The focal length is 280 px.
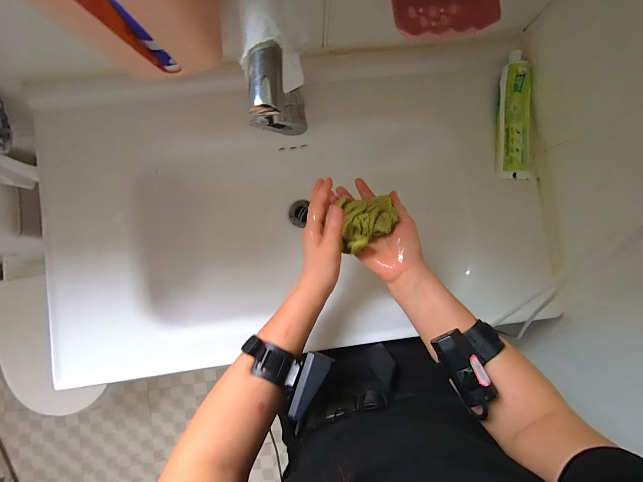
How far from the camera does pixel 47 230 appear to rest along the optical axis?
431 millimetres

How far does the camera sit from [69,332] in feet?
1.40

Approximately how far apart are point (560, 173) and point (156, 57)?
1.901ft

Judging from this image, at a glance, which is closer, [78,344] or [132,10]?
[132,10]

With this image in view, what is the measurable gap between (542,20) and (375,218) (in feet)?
1.35

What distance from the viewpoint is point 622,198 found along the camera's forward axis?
0.33m

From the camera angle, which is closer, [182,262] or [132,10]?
[132,10]

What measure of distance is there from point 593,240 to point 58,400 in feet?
4.03

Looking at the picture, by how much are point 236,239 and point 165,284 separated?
183 mm

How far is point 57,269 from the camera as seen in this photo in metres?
0.43

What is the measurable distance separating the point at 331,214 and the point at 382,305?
19.3cm

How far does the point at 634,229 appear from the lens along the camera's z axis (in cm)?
32.2

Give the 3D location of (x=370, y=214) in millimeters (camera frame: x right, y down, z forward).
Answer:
(66, -36, 373)

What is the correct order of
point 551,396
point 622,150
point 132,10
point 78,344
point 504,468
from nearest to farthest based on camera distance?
point 504,468 → point 132,10 → point 551,396 → point 622,150 → point 78,344

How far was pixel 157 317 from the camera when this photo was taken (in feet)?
1.47

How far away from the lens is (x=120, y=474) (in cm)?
43.8

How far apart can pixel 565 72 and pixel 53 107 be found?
0.79 m

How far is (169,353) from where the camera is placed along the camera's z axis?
46.1cm

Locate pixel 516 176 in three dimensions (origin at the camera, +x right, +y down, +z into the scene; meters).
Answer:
(0.332, -0.110, 0.469)

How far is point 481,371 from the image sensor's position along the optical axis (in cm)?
27.6

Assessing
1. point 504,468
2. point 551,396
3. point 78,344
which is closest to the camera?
point 504,468

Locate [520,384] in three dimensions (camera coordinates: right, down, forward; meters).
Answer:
(0.207, 0.149, 0.287)

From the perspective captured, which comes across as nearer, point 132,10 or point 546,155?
point 132,10
